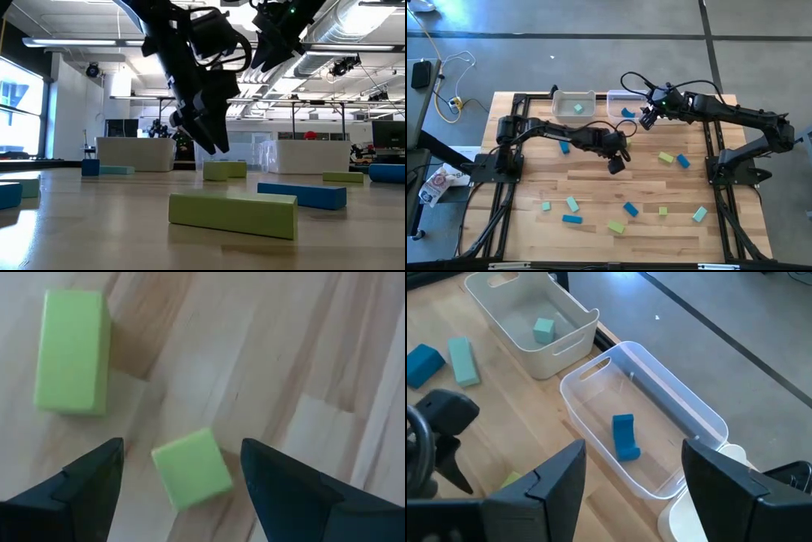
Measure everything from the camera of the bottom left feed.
[INFO] the bar at pixel (71, 350) offset left or right of the gripper: left 5.4 centimeters
[INFO] gripper-frame in-plane gripper move to the cube at pixel (191, 468): right 0.2 centimeters; down 1.2 centimeters
[INFO] forward reach from the fingertips to the bar at pixel (71, 350): 3.0 centimeters
[INFO] the cube at pixel (191, 468) along-axis offset from fingertips: 0.6 centimeters
